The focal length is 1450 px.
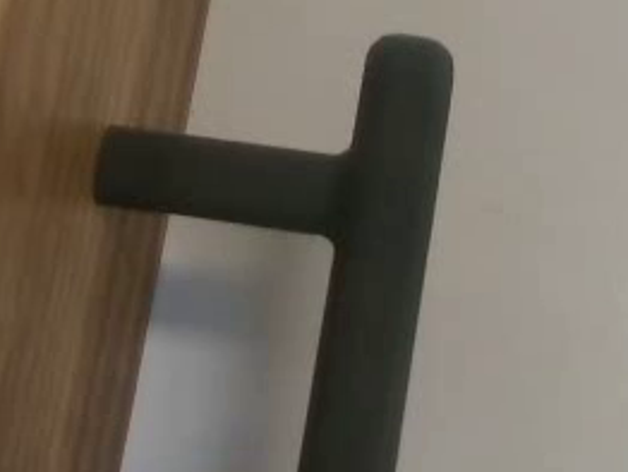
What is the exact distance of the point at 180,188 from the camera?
23.7 centimetres

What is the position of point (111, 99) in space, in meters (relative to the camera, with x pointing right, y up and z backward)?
(-0.034, 0.023, -0.243)

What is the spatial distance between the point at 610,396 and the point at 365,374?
0.279 ft

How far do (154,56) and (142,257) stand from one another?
0.131 ft

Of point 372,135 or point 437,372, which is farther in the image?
point 437,372

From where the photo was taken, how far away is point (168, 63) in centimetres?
28.2

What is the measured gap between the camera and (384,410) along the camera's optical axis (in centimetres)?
22.0

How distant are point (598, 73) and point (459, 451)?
85 mm

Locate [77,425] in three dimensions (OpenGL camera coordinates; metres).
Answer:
(-0.041, -0.033, -0.251)

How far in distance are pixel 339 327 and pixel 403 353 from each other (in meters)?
0.011

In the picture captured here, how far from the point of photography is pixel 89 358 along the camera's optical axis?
0.251m

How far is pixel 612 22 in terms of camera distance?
30.7 cm

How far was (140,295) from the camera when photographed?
0.285m

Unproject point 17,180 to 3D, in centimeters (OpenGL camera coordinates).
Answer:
(-4.1, 0.8, -20.1)

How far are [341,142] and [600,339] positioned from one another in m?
0.067

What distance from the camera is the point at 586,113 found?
0.303 meters

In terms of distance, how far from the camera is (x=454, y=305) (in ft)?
0.967

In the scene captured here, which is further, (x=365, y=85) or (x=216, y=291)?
(x=216, y=291)

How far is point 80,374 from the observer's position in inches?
9.67

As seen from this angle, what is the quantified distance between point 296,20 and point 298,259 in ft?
0.175
